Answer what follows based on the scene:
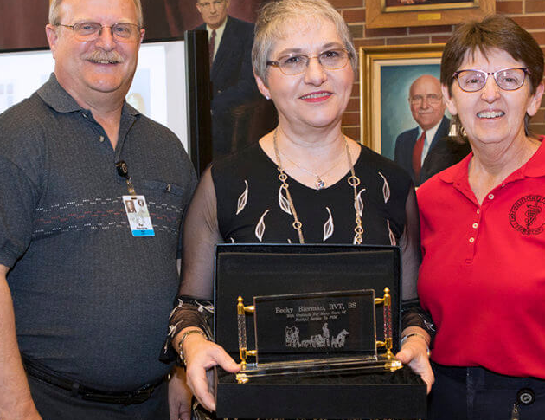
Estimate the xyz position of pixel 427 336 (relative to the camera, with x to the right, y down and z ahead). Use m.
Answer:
(0.34, 0.28, 1.75)

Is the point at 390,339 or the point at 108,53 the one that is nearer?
the point at 390,339

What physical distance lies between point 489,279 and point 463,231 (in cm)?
14

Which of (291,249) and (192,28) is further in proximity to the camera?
(192,28)

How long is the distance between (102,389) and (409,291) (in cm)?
75

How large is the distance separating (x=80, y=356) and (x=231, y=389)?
492mm

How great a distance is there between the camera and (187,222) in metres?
1.81

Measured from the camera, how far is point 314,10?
5.68ft

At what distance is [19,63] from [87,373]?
2.33m

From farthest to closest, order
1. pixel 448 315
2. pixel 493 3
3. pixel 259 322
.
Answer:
pixel 493 3, pixel 448 315, pixel 259 322

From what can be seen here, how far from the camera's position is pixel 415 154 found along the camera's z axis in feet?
15.7

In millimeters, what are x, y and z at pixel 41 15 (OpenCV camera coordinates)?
(-1521, -1280, 5194)

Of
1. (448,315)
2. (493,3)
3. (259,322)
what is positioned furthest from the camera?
(493,3)

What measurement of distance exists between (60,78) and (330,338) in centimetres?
93

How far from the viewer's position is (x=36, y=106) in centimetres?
184

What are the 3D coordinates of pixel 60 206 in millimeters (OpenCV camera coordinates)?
(-474, -8, 1754)

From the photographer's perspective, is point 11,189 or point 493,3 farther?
point 493,3

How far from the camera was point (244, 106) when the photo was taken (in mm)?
4876

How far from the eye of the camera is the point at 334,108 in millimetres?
1707

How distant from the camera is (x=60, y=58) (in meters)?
1.91

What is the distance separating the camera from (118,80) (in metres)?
1.90

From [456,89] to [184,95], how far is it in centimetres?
187

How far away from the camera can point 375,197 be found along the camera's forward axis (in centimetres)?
176
